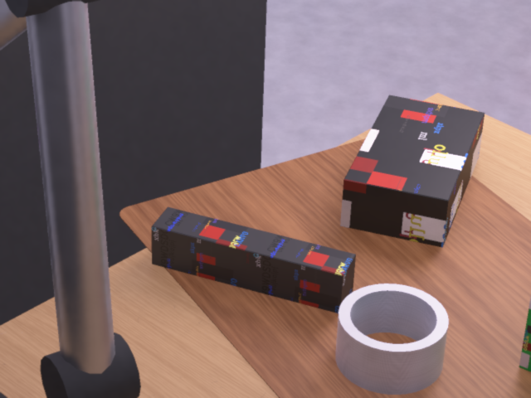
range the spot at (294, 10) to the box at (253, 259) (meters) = 2.5
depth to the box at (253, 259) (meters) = 1.3
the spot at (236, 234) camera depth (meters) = 1.4
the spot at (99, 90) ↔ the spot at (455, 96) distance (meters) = 1.8
